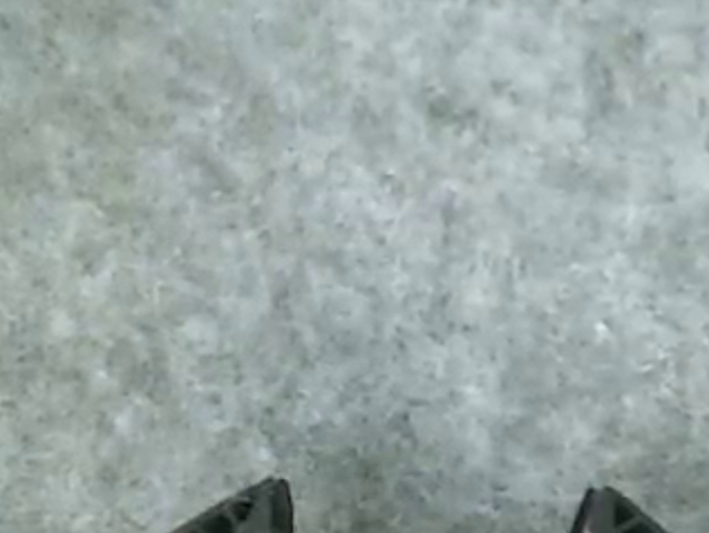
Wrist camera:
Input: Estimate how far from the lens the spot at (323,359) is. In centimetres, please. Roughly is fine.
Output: 14 centimetres
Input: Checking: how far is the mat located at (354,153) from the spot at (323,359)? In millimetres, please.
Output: 29 millimetres
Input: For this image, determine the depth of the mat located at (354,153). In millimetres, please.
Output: 143 millimetres
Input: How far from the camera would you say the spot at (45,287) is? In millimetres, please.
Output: 140 millimetres
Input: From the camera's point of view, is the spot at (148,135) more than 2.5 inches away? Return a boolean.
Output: true
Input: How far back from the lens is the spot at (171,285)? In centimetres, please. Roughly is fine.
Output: 14 centimetres
